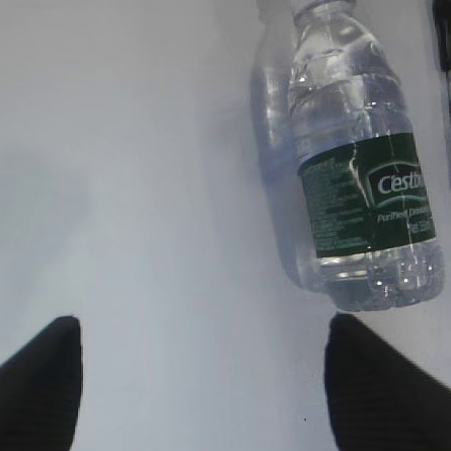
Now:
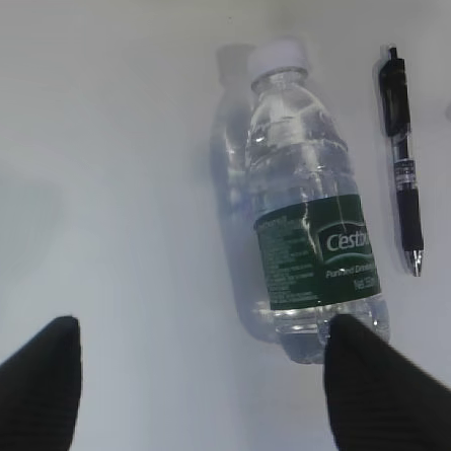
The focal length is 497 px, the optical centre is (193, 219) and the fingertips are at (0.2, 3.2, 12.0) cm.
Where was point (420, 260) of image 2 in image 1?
out of view
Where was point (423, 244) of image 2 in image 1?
out of view
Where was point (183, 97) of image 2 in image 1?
[221, 37]
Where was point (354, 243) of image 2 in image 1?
[408, 185]
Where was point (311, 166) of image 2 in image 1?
[360, 104]
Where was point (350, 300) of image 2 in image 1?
[402, 245]
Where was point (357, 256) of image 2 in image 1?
[411, 199]
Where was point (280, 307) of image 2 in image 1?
[327, 254]
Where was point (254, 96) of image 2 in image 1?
[297, 31]
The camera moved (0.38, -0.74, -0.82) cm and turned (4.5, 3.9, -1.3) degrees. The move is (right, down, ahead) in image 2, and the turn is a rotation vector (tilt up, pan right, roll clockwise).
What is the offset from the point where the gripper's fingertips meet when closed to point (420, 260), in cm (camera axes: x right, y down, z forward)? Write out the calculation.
Same point in image 1: out of view, so can't triangulate
Depth by eye ≈ 31.0 cm
Right of the camera ≈ 14.0 cm
Down from the camera ≈ 2.5 cm
Offset = (right, down, depth) − fingertips = (14.0, 2.5, 31.0) − (0.2, 3.2, 12.0) = (13.8, -0.7, 19.0) cm
Would closing now pinch that exact spot? no
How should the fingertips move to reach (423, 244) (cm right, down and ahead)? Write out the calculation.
Same point in image 1: out of view, so can't triangulate
Depth by eye ≈ 31.1 cm
Right of the camera ≈ 14.2 cm
Down from the camera ≈ 1.5 cm
Offset = (right, down, depth) − fingertips = (14.2, 1.5, 31.1) − (0.2, 3.2, 12.0) = (14.0, -1.7, 19.1) cm
Would closing now pinch that exact spot? no
